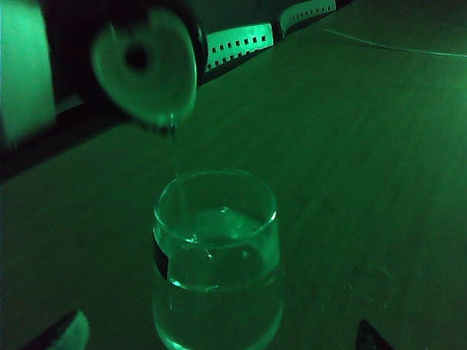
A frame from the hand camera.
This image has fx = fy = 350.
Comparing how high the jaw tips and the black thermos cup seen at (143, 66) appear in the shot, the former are lower.
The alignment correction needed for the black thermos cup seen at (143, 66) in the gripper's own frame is 4.0 centimeters left and 4.5 centimeters up.
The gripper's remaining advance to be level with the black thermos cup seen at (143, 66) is 9.4 centimeters.
